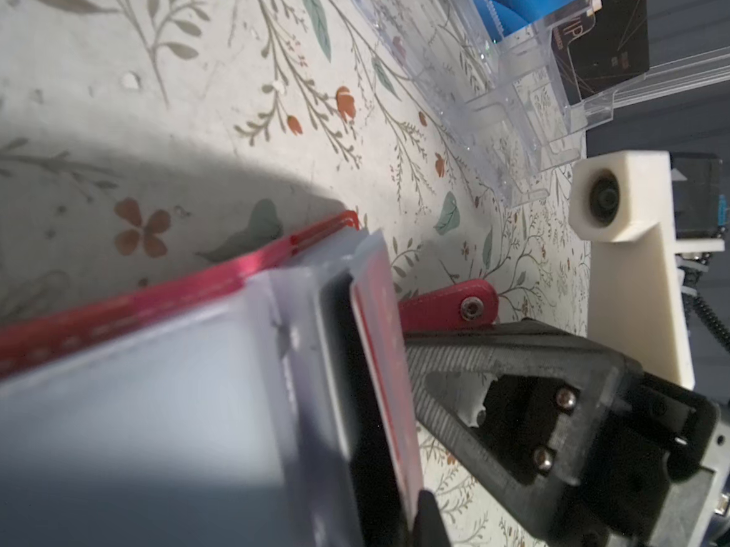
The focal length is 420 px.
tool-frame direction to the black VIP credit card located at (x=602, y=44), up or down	Up
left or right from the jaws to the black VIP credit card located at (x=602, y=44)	Right
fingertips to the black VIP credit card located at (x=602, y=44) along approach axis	0.227 m
